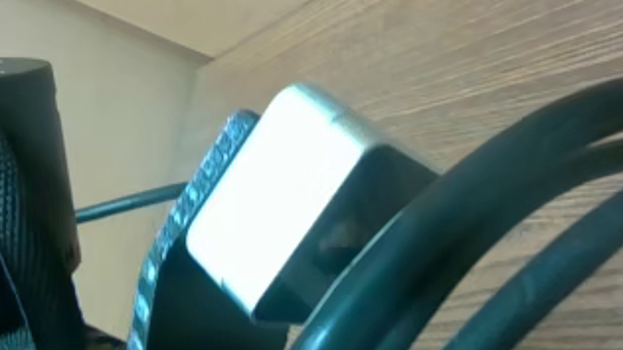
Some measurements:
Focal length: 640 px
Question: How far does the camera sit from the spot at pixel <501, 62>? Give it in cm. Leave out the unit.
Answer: 44.7

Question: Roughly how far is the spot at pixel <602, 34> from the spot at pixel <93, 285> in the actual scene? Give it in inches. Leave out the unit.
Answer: 29.0

